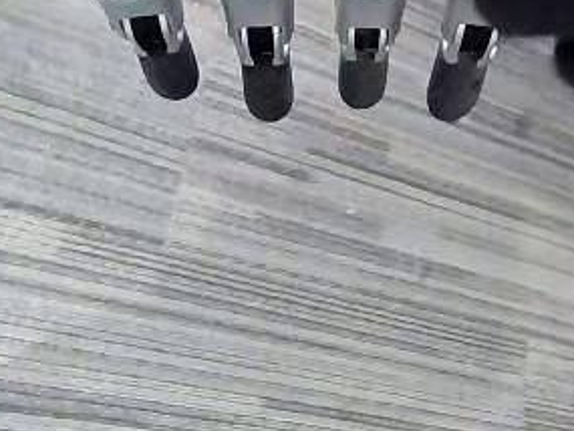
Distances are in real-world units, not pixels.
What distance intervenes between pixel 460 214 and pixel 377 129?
0.14 meters

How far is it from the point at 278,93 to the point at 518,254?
1.918ft

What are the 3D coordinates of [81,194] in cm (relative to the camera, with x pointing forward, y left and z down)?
(56.4, 17.5, -2.0)

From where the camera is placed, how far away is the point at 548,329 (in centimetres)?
70.5

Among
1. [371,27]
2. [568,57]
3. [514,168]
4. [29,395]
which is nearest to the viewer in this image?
[568,57]

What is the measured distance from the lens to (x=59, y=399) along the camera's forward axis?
541 mm

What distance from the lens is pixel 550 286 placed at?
714mm

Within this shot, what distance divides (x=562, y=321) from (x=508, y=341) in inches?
3.35

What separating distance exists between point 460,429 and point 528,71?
1.468ft

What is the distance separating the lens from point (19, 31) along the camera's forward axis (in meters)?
0.56

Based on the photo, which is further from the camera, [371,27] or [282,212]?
[282,212]

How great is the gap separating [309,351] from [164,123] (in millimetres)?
260

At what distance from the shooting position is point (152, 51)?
0.17 m

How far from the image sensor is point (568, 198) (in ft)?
2.43

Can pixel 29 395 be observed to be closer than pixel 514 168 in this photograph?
Yes

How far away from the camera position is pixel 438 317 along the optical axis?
0.66 metres

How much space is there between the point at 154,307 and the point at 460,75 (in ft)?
1.45

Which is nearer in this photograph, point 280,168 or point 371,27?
point 371,27

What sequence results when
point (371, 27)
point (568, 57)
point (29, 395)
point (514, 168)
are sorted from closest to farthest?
point (568, 57) < point (371, 27) < point (29, 395) < point (514, 168)

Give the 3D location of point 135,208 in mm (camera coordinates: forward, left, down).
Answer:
(577, 133, -8)

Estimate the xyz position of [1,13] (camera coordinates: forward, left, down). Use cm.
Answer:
(56.2, 24.4, -17.7)

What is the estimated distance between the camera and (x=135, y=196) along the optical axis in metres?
0.58

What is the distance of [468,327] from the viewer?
67.3 cm
